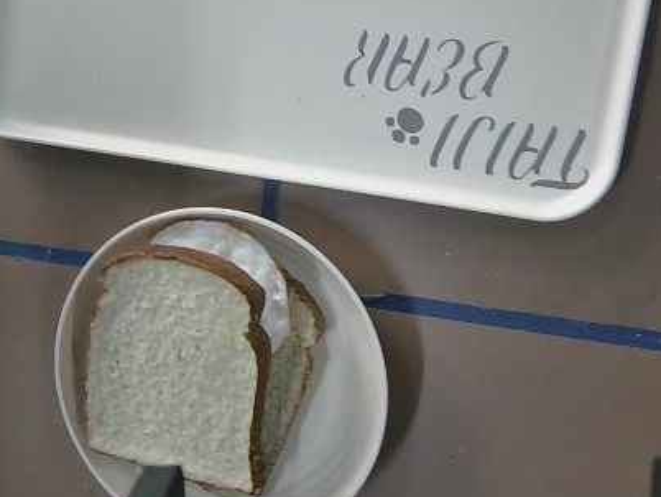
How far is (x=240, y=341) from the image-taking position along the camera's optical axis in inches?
15.89

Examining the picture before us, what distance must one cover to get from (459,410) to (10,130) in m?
0.31

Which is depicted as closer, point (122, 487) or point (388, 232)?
point (388, 232)

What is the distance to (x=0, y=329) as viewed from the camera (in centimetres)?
50.1

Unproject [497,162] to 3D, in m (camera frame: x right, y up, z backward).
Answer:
(0.087, 0.045, -0.392)

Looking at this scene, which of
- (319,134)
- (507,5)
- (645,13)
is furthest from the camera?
(319,134)

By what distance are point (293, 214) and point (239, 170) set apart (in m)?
0.04

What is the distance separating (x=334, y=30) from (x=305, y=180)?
3.21 inches

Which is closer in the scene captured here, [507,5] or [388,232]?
[507,5]

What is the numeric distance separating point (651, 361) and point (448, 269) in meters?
0.11

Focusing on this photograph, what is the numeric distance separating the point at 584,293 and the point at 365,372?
0.12 meters

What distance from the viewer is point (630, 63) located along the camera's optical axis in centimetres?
35.6

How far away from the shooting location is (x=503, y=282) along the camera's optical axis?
1.329 ft

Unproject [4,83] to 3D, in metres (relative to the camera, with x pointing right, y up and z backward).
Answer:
(-0.197, 0.100, -0.463)

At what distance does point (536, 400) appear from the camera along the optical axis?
0.41m

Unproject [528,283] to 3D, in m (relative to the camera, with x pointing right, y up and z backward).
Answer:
(0.104, -0.019, -0.402)

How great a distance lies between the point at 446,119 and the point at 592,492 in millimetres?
215

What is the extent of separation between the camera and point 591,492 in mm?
414

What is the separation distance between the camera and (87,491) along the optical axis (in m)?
0.51

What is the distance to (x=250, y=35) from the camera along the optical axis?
1.364ft

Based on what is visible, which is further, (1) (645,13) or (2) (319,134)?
(2) (319,134)

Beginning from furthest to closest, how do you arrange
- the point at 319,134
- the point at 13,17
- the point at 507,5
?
the point at 13,17
the point at 319,134
the point at 507,5

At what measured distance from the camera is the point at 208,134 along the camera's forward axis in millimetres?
434
